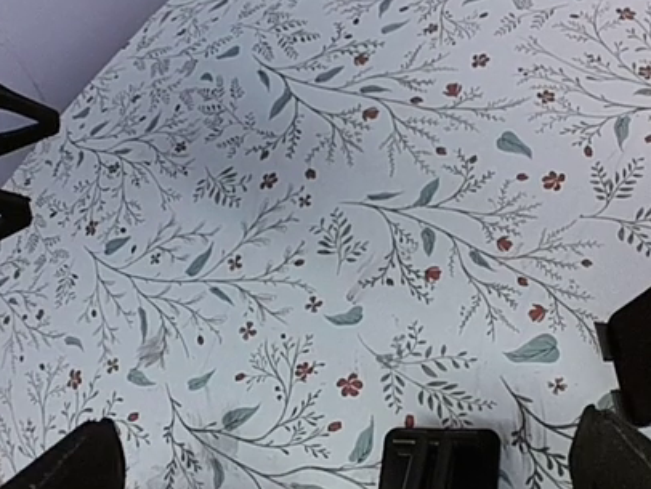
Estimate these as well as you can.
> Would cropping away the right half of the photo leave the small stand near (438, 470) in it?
no
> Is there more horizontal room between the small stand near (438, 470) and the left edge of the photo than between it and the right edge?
yes
